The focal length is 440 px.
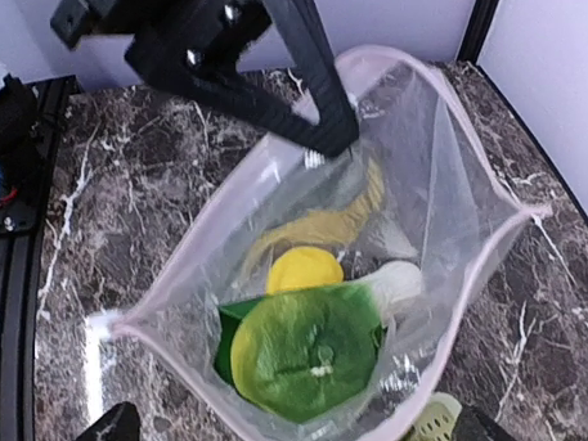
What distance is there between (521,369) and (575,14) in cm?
50.2

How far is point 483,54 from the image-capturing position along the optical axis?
2.440 ft

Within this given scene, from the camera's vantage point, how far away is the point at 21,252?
44.6 centimetres

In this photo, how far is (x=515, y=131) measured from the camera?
628 mm

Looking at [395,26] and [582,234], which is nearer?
[582,234]

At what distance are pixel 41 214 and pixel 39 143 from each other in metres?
0.13

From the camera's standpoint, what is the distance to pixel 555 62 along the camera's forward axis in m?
0.57

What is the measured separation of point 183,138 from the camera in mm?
567

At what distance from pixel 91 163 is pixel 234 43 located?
1.467 ft

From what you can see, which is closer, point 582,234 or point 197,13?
point 197,13

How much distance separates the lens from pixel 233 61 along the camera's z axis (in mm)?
168

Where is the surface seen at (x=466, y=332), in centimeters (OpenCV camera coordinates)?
(18.1, 11.8, 43.0)

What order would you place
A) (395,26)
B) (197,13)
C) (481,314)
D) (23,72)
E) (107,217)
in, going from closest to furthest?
(197,13) < (481,314) < (107,217) < (23,72) < (395,26)

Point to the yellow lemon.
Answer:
[303, 270]

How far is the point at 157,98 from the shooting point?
615 mm

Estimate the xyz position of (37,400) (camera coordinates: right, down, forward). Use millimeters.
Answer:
(-247, 175, 353)

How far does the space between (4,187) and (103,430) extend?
1.752 ft

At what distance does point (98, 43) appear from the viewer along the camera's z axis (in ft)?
2.03
